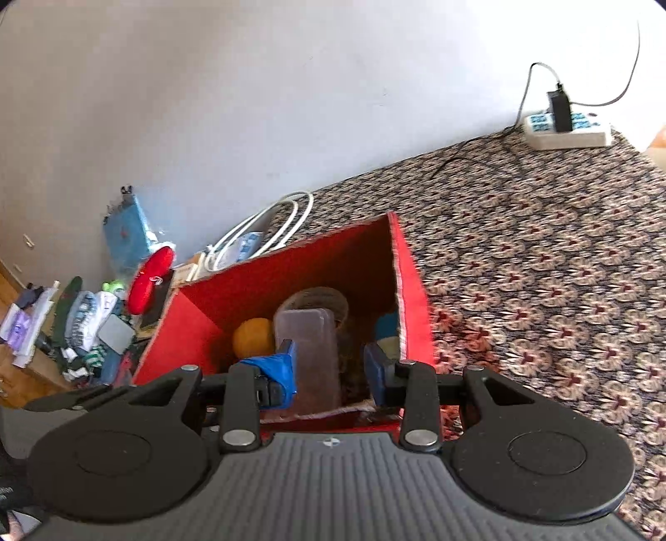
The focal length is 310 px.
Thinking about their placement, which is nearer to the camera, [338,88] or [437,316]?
[437,316]

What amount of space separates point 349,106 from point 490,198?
341 mm

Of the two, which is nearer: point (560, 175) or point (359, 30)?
point (560, 175)

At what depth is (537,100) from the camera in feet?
1.52

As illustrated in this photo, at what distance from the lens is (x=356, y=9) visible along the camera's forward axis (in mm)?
423

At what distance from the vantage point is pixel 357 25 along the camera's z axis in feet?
1.47

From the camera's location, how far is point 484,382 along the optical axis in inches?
3.15

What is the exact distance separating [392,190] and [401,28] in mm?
325

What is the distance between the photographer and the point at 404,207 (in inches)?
19.74

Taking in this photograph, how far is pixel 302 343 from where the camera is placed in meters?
0.27

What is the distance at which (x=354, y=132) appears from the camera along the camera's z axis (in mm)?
607

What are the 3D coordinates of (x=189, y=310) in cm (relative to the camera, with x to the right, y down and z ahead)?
(-19.3, 5.3, 38.9)

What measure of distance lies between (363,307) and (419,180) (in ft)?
0.97

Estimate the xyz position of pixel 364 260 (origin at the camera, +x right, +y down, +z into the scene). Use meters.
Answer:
(0.033, -0.011, 0.317)

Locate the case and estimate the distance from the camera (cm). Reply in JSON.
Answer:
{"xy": [309, 354], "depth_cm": 26.4}

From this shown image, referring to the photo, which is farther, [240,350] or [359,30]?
[359,30]

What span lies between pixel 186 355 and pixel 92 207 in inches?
34.70

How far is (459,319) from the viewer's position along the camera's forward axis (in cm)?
30.7
